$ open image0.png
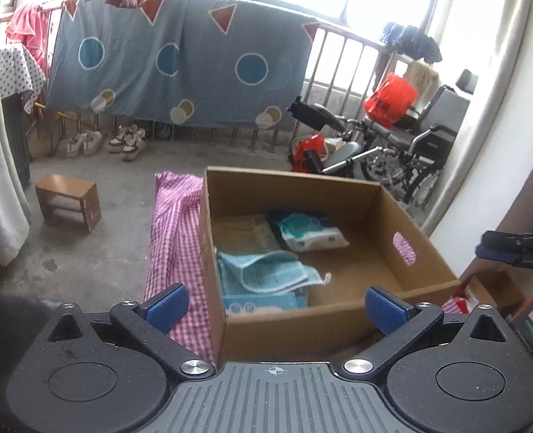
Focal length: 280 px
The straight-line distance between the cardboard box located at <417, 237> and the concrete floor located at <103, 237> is 1.08 m.
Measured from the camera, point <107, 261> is 0.90 m away.
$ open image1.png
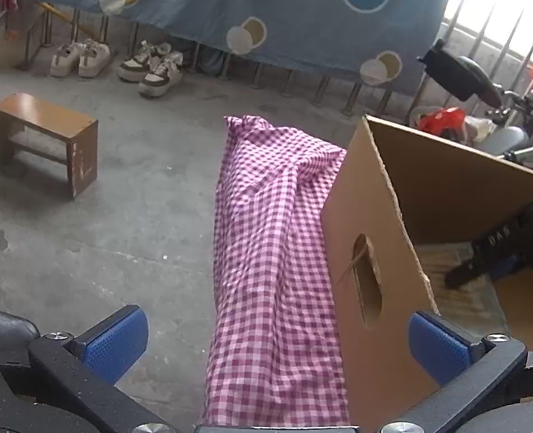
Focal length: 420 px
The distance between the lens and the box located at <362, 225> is 0.31 m.
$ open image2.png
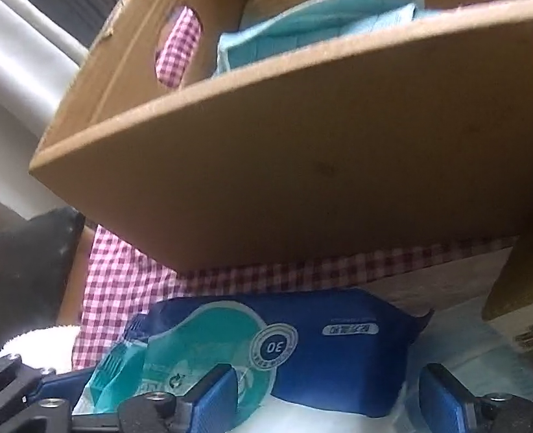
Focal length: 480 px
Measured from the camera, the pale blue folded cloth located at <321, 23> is 0.28 m away.
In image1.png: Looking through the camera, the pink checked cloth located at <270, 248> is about 0.32 m away.
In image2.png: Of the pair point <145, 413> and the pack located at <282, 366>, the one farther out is the pack located at <282, 366>.
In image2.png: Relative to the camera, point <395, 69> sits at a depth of 0.13 m.
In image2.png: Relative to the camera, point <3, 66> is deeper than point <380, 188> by 0.79 m.
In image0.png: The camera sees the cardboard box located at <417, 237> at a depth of 0.42 m.
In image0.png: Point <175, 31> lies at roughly 1.30 m from the camera.
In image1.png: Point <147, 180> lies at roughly 1.14 m from the camera.
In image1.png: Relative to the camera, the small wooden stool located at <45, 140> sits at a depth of 0.99 m.
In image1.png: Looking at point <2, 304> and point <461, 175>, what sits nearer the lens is point <461, 175>.
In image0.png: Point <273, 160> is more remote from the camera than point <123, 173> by 0.48 m.
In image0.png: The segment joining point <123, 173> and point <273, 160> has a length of 0.97 m.
